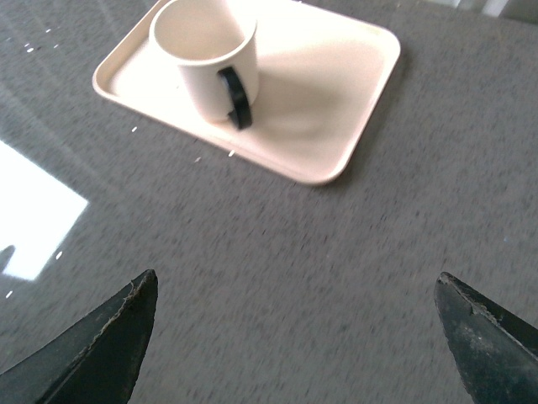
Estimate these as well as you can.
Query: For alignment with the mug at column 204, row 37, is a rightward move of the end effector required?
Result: no
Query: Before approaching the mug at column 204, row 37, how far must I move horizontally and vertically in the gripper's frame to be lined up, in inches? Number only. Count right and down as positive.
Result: (-2.8, -1.9)
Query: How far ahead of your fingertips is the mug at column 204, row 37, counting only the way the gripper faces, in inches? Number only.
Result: 11.4
